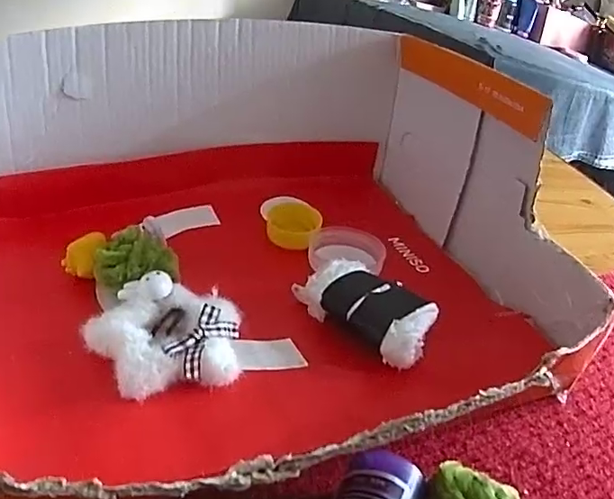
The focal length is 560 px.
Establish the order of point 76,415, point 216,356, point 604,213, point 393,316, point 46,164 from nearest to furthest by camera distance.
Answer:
point 76,415
point 216,356
point 393,316
point 46,164
point 604,213

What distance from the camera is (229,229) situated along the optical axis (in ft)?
1.009

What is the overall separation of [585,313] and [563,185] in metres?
0.319

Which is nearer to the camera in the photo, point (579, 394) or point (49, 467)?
point (49, 467)

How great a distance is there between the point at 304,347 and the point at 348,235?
91mm

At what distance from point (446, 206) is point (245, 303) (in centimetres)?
14.3

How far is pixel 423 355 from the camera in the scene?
9.33 inches

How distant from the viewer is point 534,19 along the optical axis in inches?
52.84

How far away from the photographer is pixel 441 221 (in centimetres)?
32.9

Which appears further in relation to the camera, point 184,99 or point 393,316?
point 184,99

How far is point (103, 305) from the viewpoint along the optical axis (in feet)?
0.755

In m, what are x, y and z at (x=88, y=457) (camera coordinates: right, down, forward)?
(-0.071, 0.067, 0.162)

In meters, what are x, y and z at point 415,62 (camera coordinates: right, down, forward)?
(0.070, -0.118, 0.328)

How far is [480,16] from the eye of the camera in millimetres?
1325

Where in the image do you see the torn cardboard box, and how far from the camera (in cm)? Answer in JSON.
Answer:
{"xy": [158, 75], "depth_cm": 29.3}

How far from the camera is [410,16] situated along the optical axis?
1054 millimetres

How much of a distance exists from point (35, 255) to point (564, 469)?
0.270 meters

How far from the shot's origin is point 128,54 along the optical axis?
279 mm
